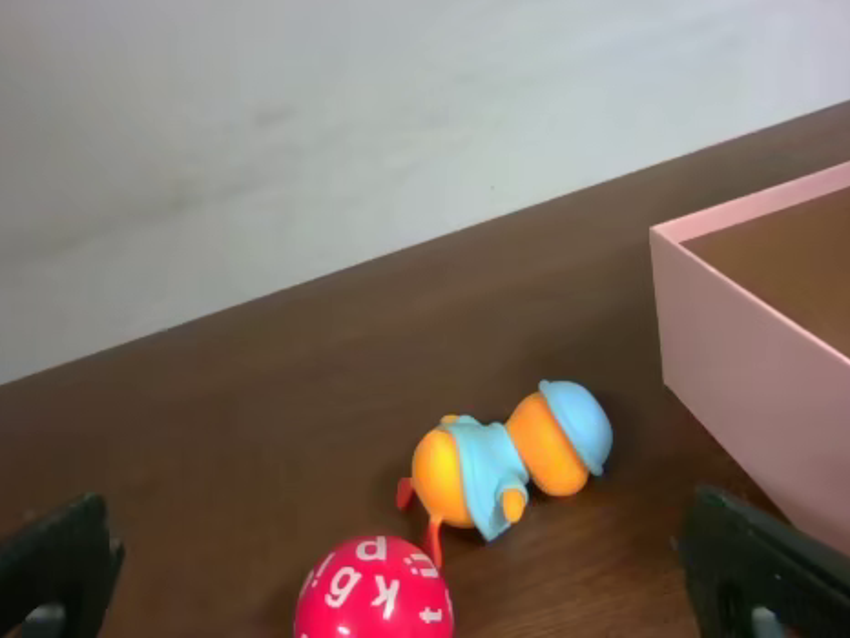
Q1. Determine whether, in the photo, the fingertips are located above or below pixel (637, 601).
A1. Above

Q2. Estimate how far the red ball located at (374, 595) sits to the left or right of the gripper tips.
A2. Left by 0.010 m

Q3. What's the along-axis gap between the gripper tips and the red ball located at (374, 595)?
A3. 0.075 m

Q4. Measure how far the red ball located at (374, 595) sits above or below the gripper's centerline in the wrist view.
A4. Down by 0.113 m

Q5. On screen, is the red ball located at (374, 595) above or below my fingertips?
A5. Below

